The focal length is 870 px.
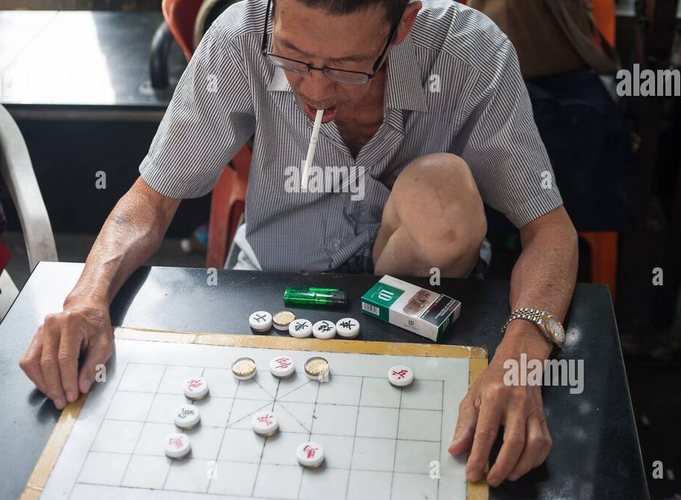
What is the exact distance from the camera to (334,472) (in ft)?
3.20

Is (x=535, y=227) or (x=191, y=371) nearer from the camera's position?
(x=191, y=371)

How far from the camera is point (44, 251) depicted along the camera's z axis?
5.24 feet

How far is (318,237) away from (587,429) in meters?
0.72

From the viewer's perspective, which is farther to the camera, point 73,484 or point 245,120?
point 245,120

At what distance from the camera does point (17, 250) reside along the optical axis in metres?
2.76

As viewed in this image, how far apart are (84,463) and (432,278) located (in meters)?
0.54

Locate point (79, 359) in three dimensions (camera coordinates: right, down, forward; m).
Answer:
(-0.34, 0.14, 1.12)

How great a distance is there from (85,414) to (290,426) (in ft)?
0.83

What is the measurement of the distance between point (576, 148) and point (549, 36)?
26cm

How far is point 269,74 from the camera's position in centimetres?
147

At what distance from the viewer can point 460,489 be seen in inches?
37.8

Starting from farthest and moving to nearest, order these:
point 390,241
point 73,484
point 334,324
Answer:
1. point 390,241
2. point 334,324
3. point 73,484

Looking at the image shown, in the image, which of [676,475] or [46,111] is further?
[46,111]

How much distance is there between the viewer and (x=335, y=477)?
0.97 metres

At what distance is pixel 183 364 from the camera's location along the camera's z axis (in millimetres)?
1118

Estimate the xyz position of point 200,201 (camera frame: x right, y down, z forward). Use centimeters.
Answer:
(-45, -16, 279)

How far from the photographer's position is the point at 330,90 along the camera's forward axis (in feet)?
4.29

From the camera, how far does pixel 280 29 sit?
1236 mm

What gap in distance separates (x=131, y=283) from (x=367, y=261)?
0.49m

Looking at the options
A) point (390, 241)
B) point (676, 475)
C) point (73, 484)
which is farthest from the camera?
point (676, 475)

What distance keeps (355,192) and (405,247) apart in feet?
0.79

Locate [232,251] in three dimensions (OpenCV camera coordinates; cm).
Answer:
(-22, 0, 177)
